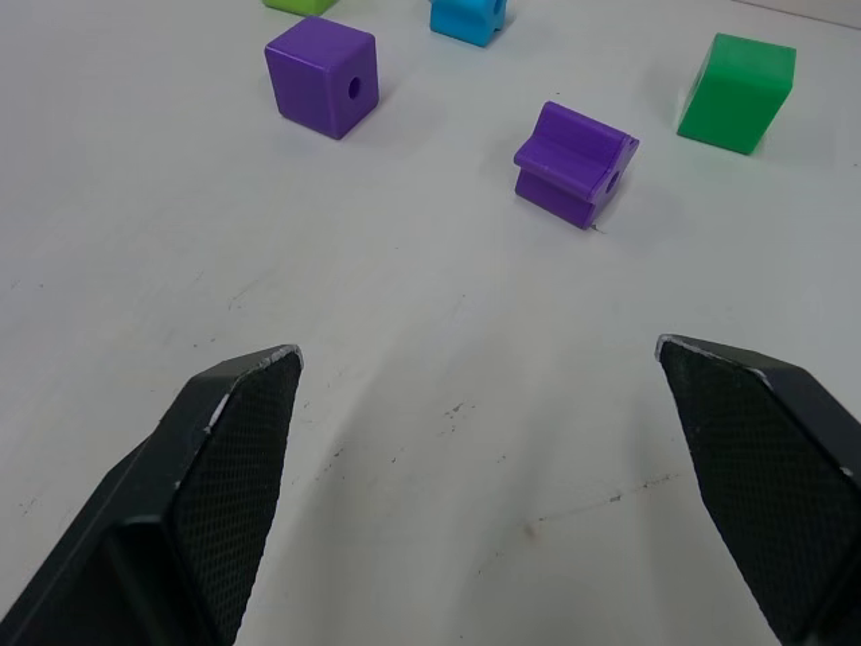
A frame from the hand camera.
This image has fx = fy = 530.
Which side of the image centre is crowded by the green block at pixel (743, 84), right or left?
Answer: Right.
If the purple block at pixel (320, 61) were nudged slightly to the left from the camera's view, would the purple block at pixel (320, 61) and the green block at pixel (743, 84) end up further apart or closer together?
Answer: Further apart.
